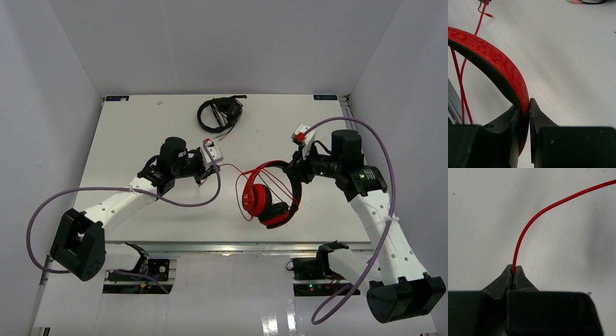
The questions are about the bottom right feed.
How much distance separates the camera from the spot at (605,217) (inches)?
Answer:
Approx. 12.9 in.
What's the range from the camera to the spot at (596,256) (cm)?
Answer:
Approx. 30.4 cm.
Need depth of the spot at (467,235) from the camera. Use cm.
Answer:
Approx. 33.9 cm.
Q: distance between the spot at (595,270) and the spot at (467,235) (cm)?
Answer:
Approx. 31.0 cm.
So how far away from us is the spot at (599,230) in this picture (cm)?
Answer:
Approx. 32.0 cm.
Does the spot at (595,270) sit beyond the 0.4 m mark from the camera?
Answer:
Nope.
